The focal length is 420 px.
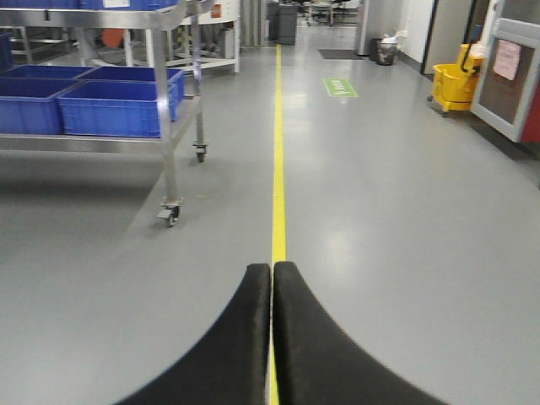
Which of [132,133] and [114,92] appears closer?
[132,133]

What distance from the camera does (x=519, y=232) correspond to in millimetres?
1906

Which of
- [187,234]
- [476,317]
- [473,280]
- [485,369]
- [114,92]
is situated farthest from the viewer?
[114,92]

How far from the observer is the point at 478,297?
1505 mm

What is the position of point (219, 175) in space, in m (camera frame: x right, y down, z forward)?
(-0.283, -0.075, 2.365)

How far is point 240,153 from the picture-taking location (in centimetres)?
268.0

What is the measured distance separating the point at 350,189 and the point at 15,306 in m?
1.57

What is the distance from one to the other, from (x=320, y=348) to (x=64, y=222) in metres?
1.96

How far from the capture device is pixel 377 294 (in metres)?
1.49

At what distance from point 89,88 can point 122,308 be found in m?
1.10

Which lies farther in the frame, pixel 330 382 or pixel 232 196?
pixel 232 196

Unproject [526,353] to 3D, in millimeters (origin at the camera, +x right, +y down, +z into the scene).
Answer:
(776, 499, 1277)

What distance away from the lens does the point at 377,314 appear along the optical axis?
4.610ft

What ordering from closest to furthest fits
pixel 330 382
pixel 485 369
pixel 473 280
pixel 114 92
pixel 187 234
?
pixel 330 382 → pixel 485 369 → pixel 473 280 → pixel 187 234 → pixel 114 92

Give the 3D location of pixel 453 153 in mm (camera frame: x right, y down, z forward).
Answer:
(1212, -239, 2785)

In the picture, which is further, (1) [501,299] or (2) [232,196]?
(2) [232,196]

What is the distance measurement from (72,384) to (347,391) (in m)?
1.26

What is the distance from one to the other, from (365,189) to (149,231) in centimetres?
113.7

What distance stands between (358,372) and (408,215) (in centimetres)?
204.7

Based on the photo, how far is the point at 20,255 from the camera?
1591 mm

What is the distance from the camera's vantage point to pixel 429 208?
2076 millimetres

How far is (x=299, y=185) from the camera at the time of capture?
2.28m

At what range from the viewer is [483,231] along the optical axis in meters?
1.91
